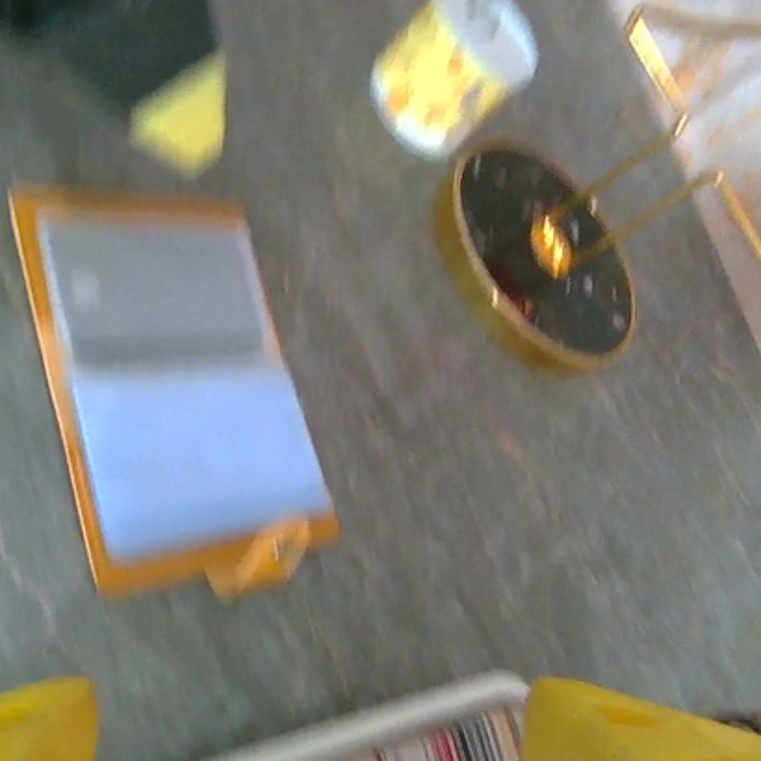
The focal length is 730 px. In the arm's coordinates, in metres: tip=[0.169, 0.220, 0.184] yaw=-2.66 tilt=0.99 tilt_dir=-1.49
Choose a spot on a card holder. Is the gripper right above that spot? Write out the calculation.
Card holder: pixel (195, 468)
Where the gripper would land: (38, 745)
Gap right in the picture ≈ 0.042 m
Gap up in the picture ≈ 0.099 m
Picture right, in the arm's axes = (cos(yaw), sin(yaw)) = (cos(-2.66), sin(-2.66)) = (-0.886, -0.463)
Picture up, in the arm's axes = (-sin(yaw), cos(yaw)) = (0.463, -0.886)
Move = gap right × picture right + gap up × picture up = 0.042 × (-0.886, -0.463) + 0.099 × (0.463, -0.886) = (0.009, -0.107) m
Target = tip + move = (0.169, 0.220) + (0.009, -0.107) = (0.178, 0.113) m
Length of the move = √(0.009² + (-0.107)²) = 0.107 m
Lined up (within 0.02 m)? 0.107 ≥ 0.02, so no
